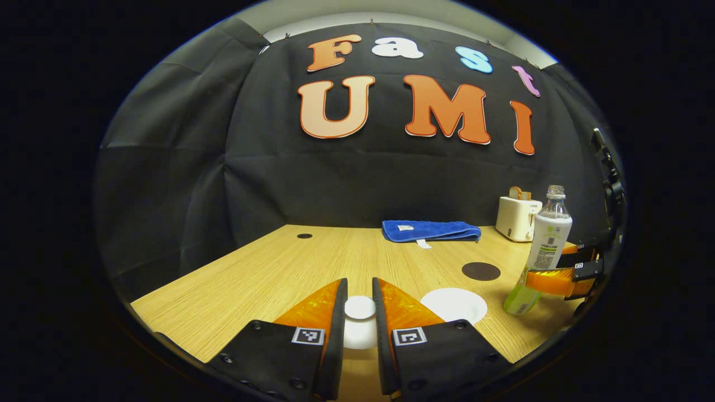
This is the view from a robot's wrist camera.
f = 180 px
Judging by depth only, is point [319, 264] nearer to the viewer than the blue towel seen at [430, 230]? Return a boolean.
true

The teacup lid seen at [359, 312] or the dark round coaster seen at [481, 271]: which one is nearer the camera?
Pretty sure it's the teacup lid.

closer to camera: point [487, 172] or point [501, 240]?
Point [501, 240] sits closer.

In this picture, how far from the camera is point [481, 111]?
It's 19.6 in away.

Please tell me the depth of point [241, 283] as seen from the camera.
Maybe 10.2 in.

Give me the depth of point [486, 113].
19.4 in, roughly.

Straight-line distance, point [335, 83] to the teacup lid seen at [359, 312]?
Close to 30.5 in.

